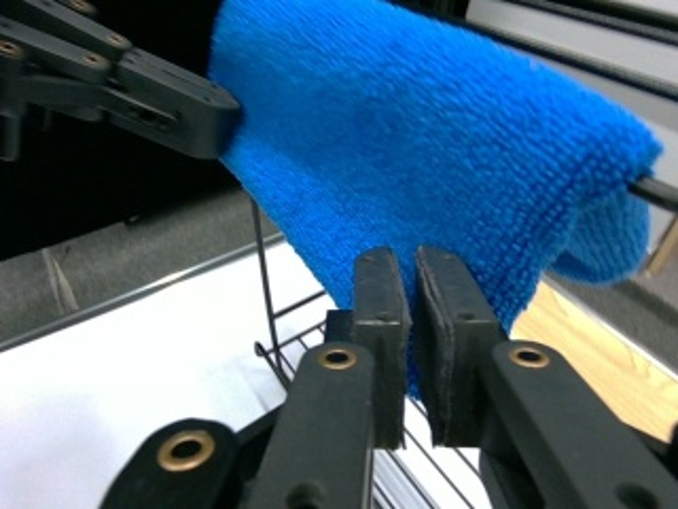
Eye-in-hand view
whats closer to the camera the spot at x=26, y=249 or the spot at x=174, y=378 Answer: The spot at x=174, y=378.
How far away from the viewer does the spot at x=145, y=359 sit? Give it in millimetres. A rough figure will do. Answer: 373mm.
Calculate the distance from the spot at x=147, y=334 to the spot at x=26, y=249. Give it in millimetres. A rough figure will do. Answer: 1075mm.
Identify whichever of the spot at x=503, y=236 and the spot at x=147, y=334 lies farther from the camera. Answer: The spot at x=147, y=334.
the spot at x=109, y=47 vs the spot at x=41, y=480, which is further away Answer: The spot at x=41, y=480.
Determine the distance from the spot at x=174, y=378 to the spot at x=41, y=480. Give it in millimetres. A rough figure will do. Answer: 99mm.
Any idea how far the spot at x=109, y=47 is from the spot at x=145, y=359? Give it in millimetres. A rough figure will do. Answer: 275mm.
